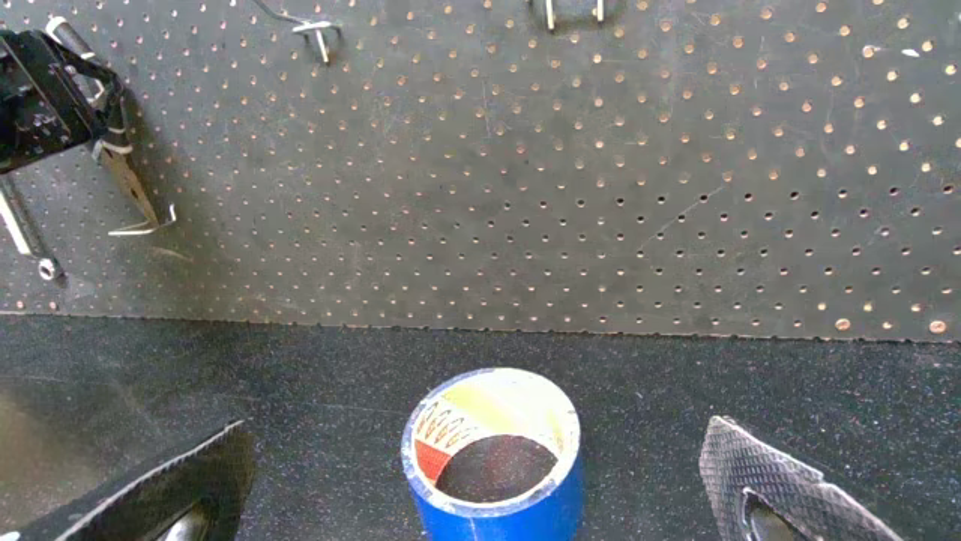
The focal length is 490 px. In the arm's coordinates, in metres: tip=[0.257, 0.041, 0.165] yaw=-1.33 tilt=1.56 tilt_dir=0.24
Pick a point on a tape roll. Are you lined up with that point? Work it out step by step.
Tape roll: at (494, 453)
Where the gripper would land if lowered straight down: below the picture
Gap right in the picture ≈ -0.014 m
Gap up in the picture ≈ 0.129 m
Picture right, in the arm's axes = (cos(yaw), sin(yaw)) = (cos(-1.33), sin(-1.33)) = (0.238, -0.971)
Picture up, in the arm's axes = (-sin(yaw), cos(yaw)) = (0.971, 0.238)
Move = gap right × picture right + gap up × picture up = -0.014 × (0.238, -0.971) + 0.129 × (0.971, 0.238) = (0.122, 0.044) m
Target = tip + move = (0.257, 0.041) + (0.122, 0.044) = (0.379, 0.085) m
Length of the move = √(0.122² + 0.044²) = 0.130 m
Lined up (within 0.02 m)? 0.130 ≥ 0.02, so no
